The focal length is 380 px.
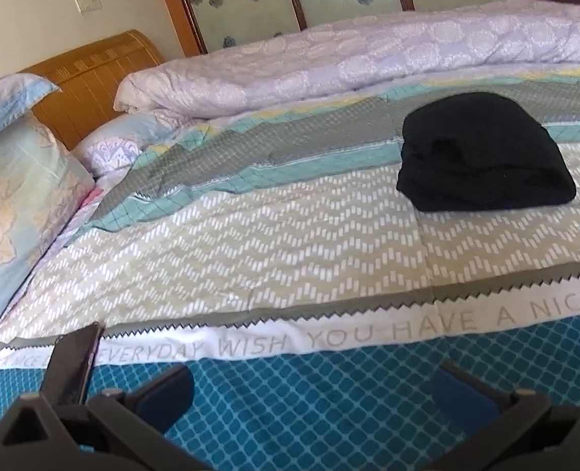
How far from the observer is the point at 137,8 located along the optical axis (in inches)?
69.87

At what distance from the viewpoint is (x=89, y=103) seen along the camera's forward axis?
1.283m

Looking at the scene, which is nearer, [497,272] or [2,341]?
[497,272]

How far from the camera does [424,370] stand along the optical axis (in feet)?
0.790

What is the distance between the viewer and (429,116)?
0.454m

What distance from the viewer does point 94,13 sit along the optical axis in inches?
56.98

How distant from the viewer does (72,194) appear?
815 mm

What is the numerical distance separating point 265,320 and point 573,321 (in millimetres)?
262

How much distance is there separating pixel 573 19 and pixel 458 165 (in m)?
1.029

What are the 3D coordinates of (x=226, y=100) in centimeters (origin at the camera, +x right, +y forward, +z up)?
(-19.8, 110.3, 41.6)

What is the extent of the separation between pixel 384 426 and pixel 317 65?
41.08 inches

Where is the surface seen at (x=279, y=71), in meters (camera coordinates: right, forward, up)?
(-0.040, 1.127, 0.523)

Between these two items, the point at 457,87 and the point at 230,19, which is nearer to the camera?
the point at 457,87

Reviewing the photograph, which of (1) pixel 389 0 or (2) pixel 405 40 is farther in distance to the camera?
(1) pixel 389 0

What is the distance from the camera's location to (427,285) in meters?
0.312

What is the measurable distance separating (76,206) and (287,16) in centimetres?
184.5

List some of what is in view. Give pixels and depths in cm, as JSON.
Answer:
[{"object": "wooden headboard", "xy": [100, 77], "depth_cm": 137.3}, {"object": "dark phone", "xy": [72, 363], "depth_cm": 35.7}, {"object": "rolled lilac duvet", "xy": [411, 52], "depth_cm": 95.8}, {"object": "patterned bedspread", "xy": [258, 245], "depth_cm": 45.2}]

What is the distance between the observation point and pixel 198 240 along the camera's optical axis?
50.9 cm
